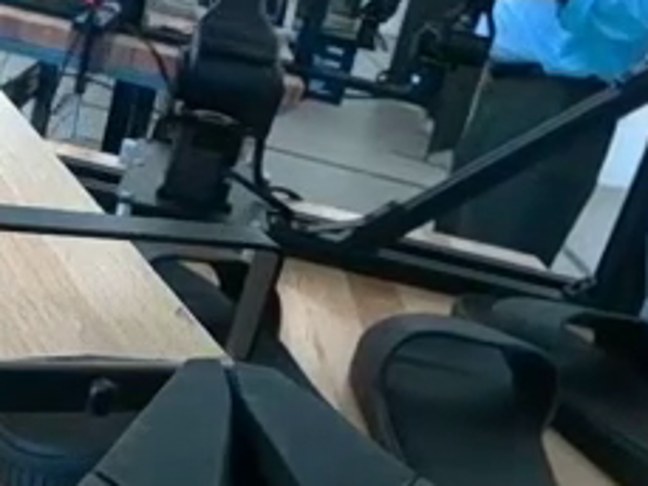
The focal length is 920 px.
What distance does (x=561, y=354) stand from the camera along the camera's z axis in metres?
0.685

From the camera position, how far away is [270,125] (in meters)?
0.763

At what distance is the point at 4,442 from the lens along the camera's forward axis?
37.2 cm

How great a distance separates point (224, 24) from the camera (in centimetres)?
72.4

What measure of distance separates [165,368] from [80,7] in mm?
1878

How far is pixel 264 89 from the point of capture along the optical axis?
0.736m

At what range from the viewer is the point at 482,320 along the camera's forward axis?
28.71 inches

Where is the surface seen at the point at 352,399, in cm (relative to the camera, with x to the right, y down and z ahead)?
(1.4, 9.3, 55.4)

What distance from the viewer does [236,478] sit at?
8.9cm

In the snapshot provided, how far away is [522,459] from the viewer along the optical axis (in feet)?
1.701

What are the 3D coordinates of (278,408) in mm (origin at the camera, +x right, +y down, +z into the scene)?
(-5, 16, 90)

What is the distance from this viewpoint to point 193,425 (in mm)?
84

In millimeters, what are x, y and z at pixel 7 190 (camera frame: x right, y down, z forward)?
(-104, -17, 288)
